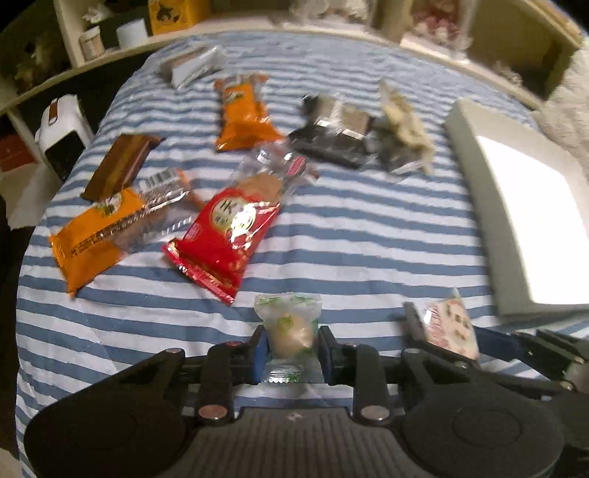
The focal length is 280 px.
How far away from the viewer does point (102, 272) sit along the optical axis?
0.168m

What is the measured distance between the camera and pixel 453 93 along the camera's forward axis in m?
0.331

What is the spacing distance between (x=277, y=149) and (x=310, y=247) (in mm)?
89

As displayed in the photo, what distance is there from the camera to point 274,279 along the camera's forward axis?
190 millimetres

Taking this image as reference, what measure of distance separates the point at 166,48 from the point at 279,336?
1.748 feet

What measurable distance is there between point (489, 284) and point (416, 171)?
0.138 metres

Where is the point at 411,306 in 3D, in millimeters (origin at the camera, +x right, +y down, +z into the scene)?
(84, 27, 184)

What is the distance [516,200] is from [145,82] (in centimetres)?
52.3

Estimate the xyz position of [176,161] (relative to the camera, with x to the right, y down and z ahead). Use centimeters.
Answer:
(-10.4, -9.5, 21.6)

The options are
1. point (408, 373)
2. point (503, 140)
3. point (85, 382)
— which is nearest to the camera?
point (408, 373)

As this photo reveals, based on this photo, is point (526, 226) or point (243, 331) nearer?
point (243, 331)

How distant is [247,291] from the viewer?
0.600 feet

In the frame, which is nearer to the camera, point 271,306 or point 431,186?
point 271,306

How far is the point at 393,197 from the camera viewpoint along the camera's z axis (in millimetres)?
237

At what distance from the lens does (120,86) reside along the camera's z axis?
0.439 metres

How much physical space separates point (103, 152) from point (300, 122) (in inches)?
8.18

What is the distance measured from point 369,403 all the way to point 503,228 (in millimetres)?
237

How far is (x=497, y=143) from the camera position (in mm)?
302

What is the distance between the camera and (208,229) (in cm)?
17.2

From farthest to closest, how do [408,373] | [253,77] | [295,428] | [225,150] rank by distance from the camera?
[253,77] → [225,150] → [408,373] → [295,428]

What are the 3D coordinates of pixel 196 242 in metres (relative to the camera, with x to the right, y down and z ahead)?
(-0.063, -0.017, 0.169)

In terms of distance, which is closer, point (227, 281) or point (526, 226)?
point (227, 281)

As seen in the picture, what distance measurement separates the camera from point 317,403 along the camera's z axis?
160 millimetres
